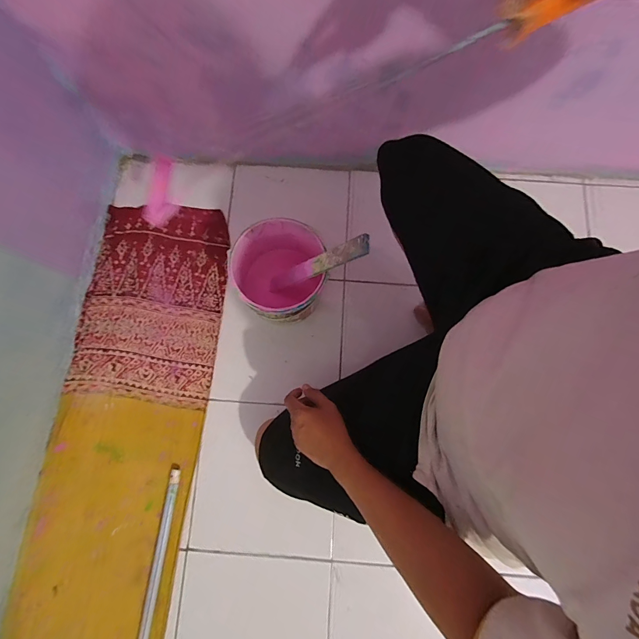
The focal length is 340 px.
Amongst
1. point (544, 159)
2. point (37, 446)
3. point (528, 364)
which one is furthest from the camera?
point (544, 159)

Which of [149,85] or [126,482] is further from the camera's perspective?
[126,482]

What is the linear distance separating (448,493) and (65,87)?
0.962 m

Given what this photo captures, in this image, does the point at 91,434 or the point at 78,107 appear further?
the point at 91,434

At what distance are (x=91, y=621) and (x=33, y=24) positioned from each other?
3.703ft

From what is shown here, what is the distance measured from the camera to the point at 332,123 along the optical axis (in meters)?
0.746

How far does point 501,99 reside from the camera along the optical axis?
2.175 feet

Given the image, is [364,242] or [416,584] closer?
[416,584]

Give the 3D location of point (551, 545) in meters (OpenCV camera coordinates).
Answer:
(0.148, 0.144, 0.232)

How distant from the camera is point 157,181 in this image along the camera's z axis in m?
0.460

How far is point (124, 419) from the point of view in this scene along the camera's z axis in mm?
741

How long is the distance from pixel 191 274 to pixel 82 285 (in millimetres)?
248

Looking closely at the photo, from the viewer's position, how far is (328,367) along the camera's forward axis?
786mm

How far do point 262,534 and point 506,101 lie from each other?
3.340 ft

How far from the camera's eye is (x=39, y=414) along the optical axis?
0.705 metres

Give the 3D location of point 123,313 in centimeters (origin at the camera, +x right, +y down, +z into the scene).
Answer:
(-46.9, -1.7, 77.6)

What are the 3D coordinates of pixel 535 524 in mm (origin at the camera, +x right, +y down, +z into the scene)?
(148, 141, 247)

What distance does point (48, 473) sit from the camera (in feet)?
2.331

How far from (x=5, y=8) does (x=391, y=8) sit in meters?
0.612

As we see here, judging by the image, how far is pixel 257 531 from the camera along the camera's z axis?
72.0cm

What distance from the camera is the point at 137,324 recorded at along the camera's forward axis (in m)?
0.776

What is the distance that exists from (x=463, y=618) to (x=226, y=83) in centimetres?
88.2

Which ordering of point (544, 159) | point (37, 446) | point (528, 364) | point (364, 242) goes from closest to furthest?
point (528, 364), point (364, 242), point (37, 446), point (544, 159)
